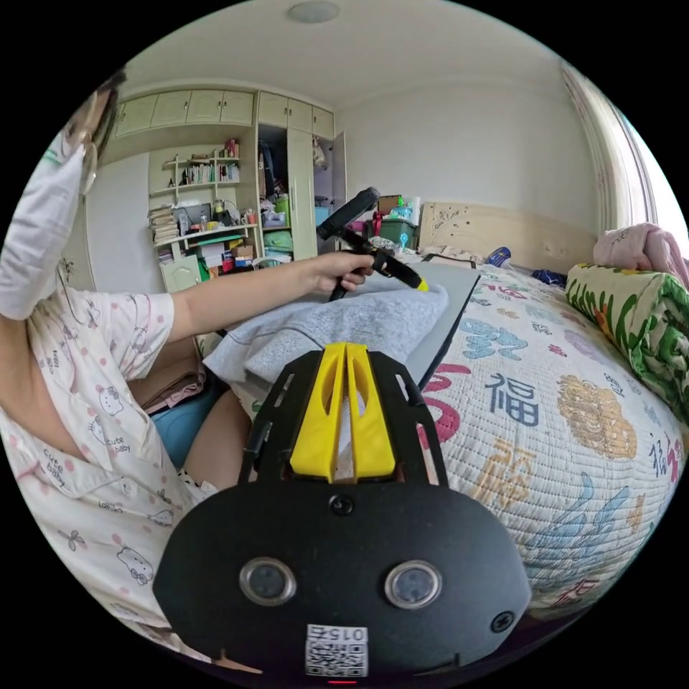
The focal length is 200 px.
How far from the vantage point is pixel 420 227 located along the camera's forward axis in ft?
8.496

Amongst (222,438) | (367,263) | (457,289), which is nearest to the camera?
(367,263)

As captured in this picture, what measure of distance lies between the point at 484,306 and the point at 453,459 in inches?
24.55

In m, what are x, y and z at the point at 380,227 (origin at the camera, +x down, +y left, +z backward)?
(-1.751, -0.549, -2.626)

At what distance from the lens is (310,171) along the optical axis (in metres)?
2.722

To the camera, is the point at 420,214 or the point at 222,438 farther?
the point at 420,214

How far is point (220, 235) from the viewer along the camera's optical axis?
2445mm

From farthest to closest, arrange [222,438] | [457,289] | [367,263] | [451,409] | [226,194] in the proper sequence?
1. [226,194]
2. [457,289]
3. [222,438]
4. [367,263]
5. [451,409]

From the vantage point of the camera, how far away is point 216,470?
0.466 meters

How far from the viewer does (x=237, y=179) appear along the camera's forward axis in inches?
93.84

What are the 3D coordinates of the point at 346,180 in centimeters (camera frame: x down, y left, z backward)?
(-305.1, -5.6, -294.8)

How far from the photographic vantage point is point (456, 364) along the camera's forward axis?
34.9 centimetres

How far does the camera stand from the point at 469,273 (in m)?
1.235

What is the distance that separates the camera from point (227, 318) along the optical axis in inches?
14.59

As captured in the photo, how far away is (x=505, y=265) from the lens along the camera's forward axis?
187.4cm

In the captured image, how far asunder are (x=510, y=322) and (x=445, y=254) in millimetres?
2041

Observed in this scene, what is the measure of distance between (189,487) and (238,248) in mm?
3177

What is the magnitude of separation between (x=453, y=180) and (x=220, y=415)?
3534 millimetres

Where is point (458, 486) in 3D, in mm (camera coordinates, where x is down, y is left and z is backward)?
(162, -135, -181)

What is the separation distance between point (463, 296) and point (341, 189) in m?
3.658

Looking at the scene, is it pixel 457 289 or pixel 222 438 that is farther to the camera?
pixel 457 289

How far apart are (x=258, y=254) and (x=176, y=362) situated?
279.8 cm

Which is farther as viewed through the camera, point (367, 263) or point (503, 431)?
point (367, 263)
